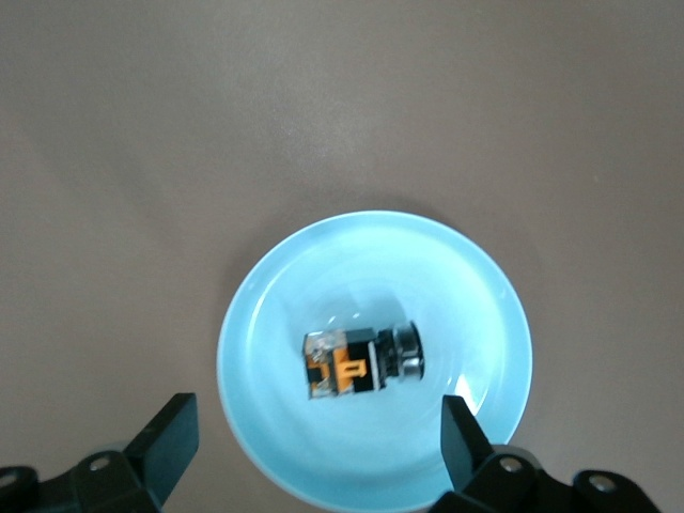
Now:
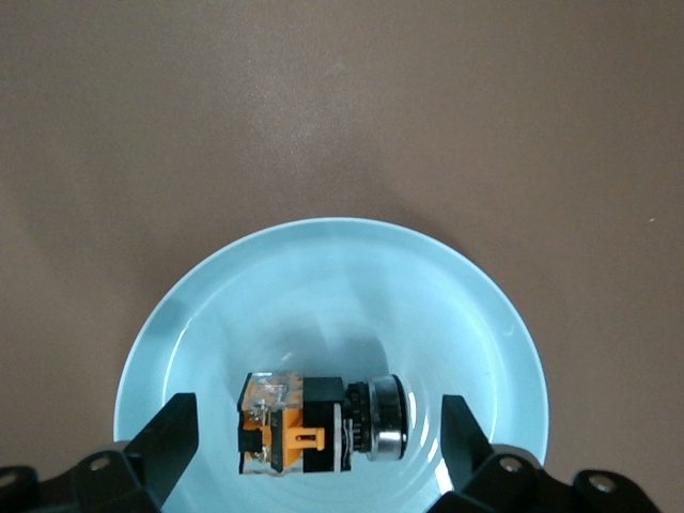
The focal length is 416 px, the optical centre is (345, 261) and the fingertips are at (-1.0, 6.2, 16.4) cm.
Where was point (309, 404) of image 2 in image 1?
[351, 344]
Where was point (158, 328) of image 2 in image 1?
[238, 311]
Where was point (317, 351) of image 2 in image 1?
[353, 311]
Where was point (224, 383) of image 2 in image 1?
[289, 343]
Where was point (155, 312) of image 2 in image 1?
[234, 300]
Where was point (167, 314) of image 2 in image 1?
[242, 300]
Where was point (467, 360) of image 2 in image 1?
[466, 306]
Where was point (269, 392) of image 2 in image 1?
[323, 342]
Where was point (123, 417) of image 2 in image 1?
[223, 376]
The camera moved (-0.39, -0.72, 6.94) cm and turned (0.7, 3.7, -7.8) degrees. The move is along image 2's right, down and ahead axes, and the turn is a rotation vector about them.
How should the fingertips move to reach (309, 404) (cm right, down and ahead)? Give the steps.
In image 1: (351, 344)
Lens distortion: small
Corrected for the turn = (351, 344) rotated by (-0.7, -3.7, 7.8) degrees = (312, 348)
Parallax in y = 348 − 404 = -56 px
Pixels from centre = 348 − 261 = 87 px
Depth = (focal length × move down − pixels from centre × move ahead) / parallax = (416 × (-0.72) − 87 × 6.94) / (-56) = (-299.52 − 603.78) / (-56) = -903.3 / (-56) = 16.1 cm
Right of the camera = (x − centre x) × depth / focal length = (309 − 345) × 16.1 / 416 = -1.4 cm
Down from the camera = (y − centre y) × depth / focal length = (404 − 261) × 16.1 / 416 = 5.5 cm
Offset = (right, down, depth) − fingertips = (-1.4, 5.5, 16.1) − (-1.0, 6.2, 16.4) = (-0.4, -0.7, -0.3) cm
If I closed now, would that point be between the fingertips? yes
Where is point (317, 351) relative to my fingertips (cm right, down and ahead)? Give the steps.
In image 1: (353, 311)
Lens distortion: small
Corrected for the turn = (353, 311) rotated by (-0.7, -3.7, 7.8) degrees = (319, 315)
Parallax in y = 315 − 351 = -36 px
Pixels from centre = 315 − 261 = 54 px
Depth = (focal length × move down − pixels from centre × move ahead) / parallax = (416 × (-0.72) − 54 × 6.94) / (-36) = (-299.52 − 374.76) / (-36) = -674.28 / (-36) = 18.7 cm
Right of the camera = (x − centre x) × depth / focal length = (317 − 345) × 18.7 / 416 = -1.3 cm
Down from the camera = (y − centre y) × depth / focal length = (351 − 261) × 18.7 / 416 = 4.0 cm
Offset = (right, down, depth) − fingertips = (-1.3, 4.0, 18.7) − (-1.0, 6.2, 16.4) = (-0.3, -2.2, 2.3) cm
If I closed now, would that point be between the fingertips? no
